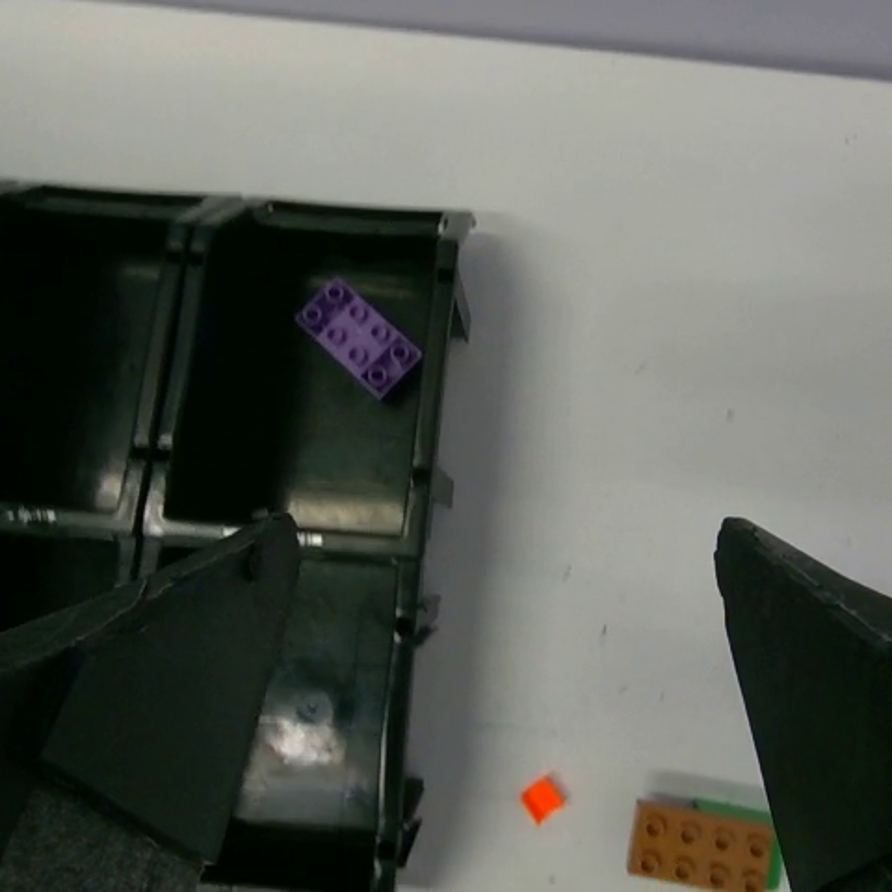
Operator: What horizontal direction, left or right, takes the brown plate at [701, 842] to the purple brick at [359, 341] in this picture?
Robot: left
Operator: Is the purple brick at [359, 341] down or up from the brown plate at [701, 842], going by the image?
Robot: up
